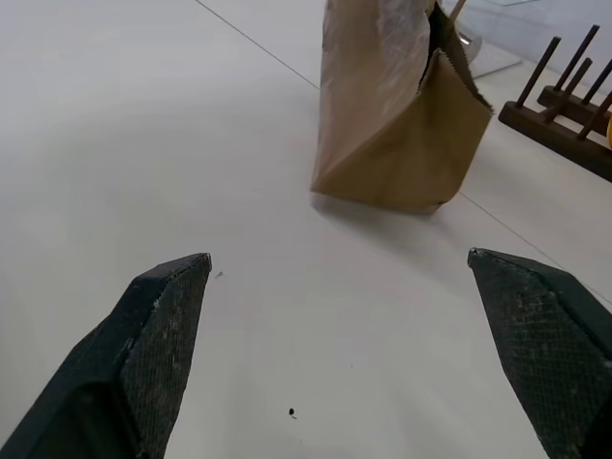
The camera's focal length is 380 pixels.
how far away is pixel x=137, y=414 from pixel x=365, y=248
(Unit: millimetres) roughly 215 mm
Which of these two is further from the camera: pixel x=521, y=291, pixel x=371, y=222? pixel x=371, y=222
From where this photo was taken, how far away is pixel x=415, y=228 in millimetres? roughly 286 mm
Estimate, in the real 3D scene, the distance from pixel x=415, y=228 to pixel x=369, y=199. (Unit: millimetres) roughly 41 mm
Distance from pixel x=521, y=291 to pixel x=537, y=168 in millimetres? roughly 356 mm
